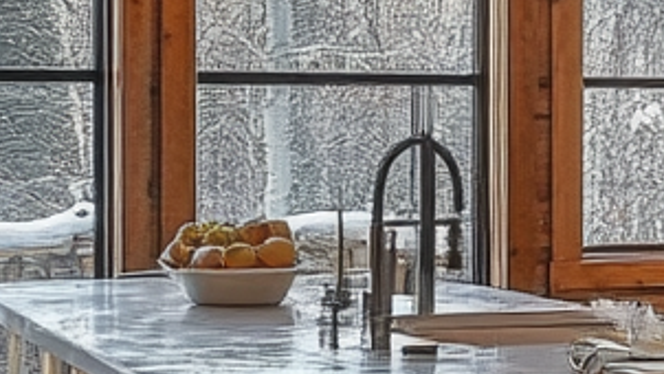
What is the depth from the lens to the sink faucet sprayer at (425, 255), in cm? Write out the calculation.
Opposite edges: (405, 136), (385, 353)
Real size parallel to the image plane ≈ 37.2 cm
Apparent size = √((405 - 385)² + (353 - 136)²) = 218 px
Focal length ≈ 1990 px
Depth = focal length · real size / apparent size = 1990 · 37.2 / 218 = 339.6 cm
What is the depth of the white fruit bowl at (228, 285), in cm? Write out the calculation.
Opposite edges: (172, 277), (297, 277)
Real size parallel to the image plane ≈ 25.7 cm
Apparent size = 297 - 172 = 125 px
Depth = focal length · real size / apparent size = 1990 · 25.7 / 125 = 409.1 cm
